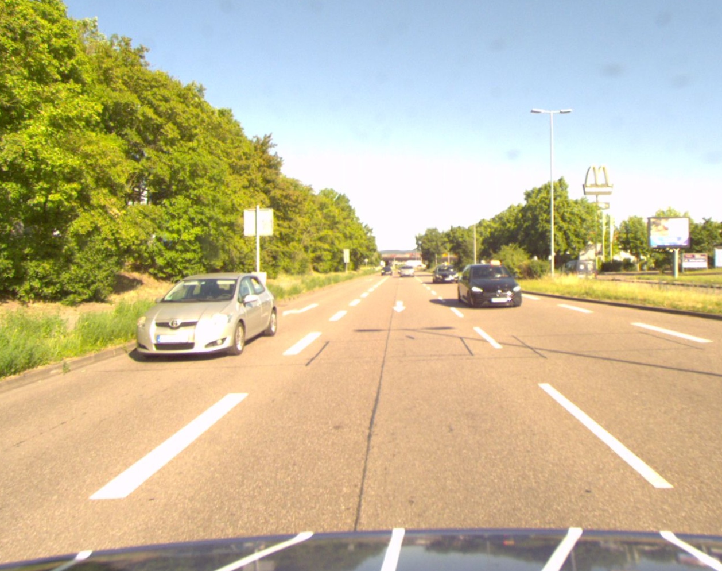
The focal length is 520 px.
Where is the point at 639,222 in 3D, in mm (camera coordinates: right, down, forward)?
(39034, -8711, 69625)

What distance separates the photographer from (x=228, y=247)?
104 ft

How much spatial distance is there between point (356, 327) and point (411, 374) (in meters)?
6.30

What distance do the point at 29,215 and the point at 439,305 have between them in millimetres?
13331

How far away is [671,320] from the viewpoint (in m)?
13.2

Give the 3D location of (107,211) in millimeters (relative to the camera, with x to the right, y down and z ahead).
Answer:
(-7986, -2378, 17276)

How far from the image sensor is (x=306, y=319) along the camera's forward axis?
17272mm

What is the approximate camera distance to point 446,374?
7.88 meters

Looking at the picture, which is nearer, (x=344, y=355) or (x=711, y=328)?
(x=344, y=355)

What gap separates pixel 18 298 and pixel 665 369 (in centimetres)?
1580

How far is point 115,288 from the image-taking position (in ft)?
63.1

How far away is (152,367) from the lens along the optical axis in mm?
9607

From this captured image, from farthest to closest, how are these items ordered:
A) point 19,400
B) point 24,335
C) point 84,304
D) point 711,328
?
point 84,304, point 711,328, point 24,335, point 19,400

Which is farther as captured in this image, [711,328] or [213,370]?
[711,328]

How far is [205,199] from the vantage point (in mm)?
24902

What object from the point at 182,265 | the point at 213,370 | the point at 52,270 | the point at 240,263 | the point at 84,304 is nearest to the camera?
the point at 213,370

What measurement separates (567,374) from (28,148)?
39.8 feet

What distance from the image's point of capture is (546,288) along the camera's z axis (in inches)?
940

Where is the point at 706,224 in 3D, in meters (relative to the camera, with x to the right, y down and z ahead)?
(39.38, -6.83, 56.19)

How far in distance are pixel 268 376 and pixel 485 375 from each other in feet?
10.9

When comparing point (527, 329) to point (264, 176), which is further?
point (264, 176)

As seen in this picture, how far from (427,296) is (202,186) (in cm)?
1225

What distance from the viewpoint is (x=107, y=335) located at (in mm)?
10140
